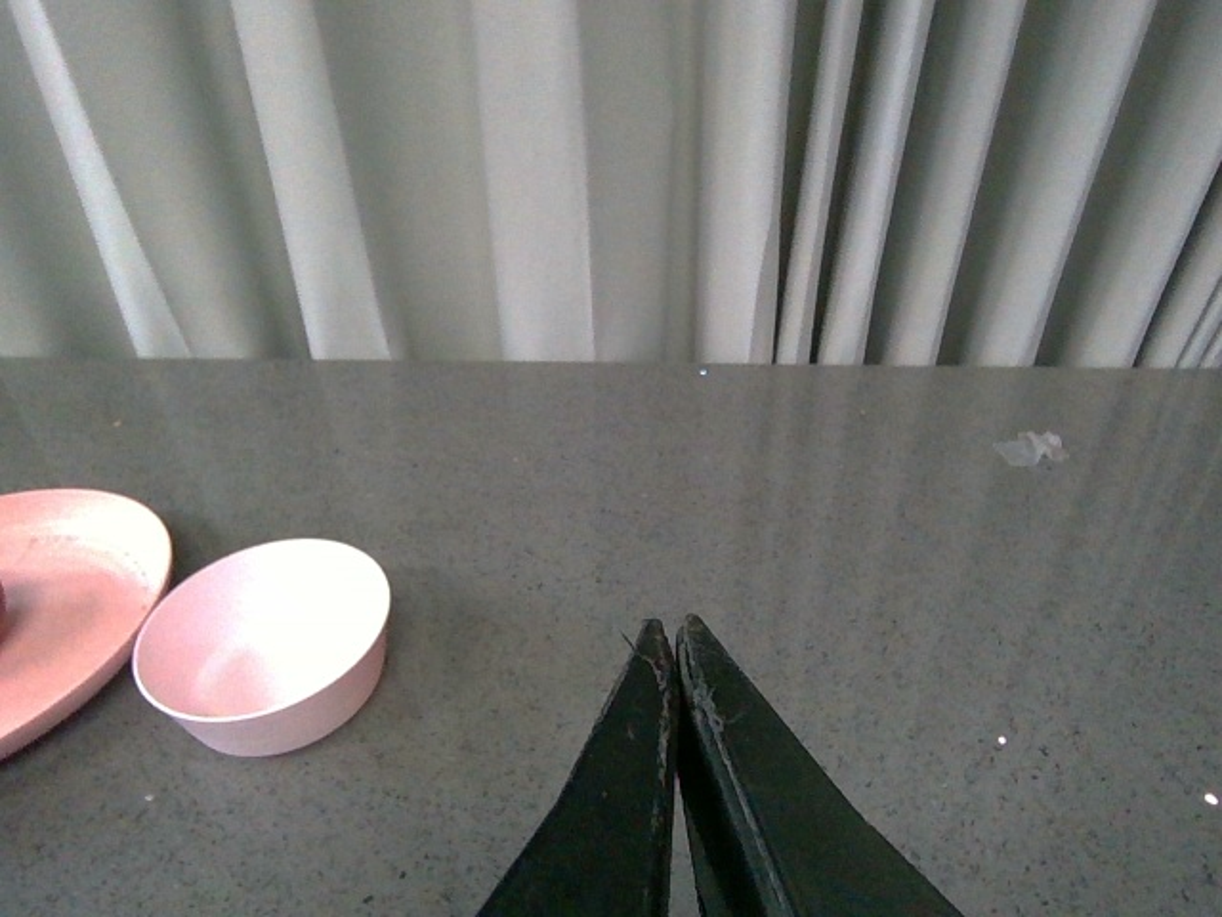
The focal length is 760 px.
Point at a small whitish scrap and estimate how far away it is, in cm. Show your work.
Position in the image: (1024, 449)
Endpoints: (993, 448), (1062, 448)
Size in the image = 1062 - 993 = 69 px
True size: about 5.2 cm
Distance from the camera = focal length * true size / size in the image = 760 * 5.2 / 69 = 57.3 cm
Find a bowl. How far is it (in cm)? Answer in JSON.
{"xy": [260, 654], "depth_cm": 40.0}
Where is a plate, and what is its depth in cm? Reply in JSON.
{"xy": [83, 553], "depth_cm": 47.1}
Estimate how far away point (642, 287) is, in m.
0.669
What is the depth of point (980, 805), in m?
0.332
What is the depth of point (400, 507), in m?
0.518
